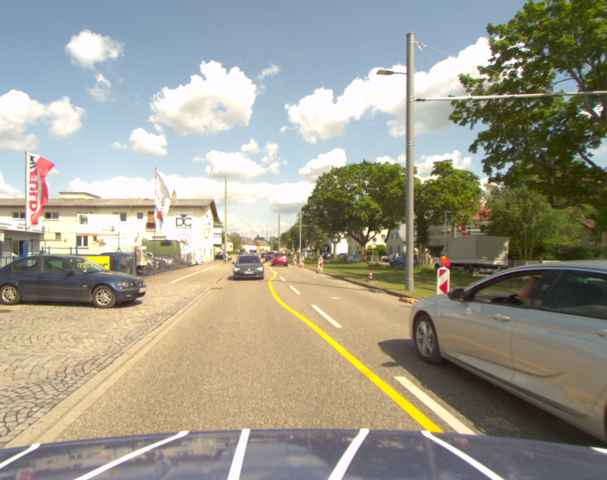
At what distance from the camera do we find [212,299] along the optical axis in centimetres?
1229

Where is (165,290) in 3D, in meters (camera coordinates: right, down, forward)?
(-5.83, 2.11, 13.79)

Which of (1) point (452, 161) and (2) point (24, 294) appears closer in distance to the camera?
(2) point (24, 294)

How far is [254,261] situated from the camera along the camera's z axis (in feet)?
72.5

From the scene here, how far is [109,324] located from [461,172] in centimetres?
3018

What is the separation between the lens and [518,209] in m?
32.6

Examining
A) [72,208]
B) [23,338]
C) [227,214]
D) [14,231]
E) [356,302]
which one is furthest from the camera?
[227,214]

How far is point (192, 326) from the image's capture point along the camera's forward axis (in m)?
7.69

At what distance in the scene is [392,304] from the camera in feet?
40.8

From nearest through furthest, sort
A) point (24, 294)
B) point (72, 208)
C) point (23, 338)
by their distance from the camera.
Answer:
point (23, 338), point (24, 294), point (72, 208)

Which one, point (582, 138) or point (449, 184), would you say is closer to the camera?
point (582, 138)

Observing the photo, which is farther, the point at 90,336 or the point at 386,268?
the point at 386,268

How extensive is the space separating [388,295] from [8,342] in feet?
41.1

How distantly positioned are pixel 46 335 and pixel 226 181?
44.2 metres

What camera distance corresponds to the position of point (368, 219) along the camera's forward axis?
149 feet

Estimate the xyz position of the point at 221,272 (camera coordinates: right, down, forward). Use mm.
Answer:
(-6581, 2526, 26536)

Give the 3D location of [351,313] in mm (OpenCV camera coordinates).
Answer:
(1209, 2016, 9807)

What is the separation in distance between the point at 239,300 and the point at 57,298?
18.8 ft

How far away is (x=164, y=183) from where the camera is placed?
20703 millimetres

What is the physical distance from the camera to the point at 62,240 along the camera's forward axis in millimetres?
39830

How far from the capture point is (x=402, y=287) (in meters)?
17.3

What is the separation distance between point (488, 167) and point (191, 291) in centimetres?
1884

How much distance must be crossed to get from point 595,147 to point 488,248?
7.64 m
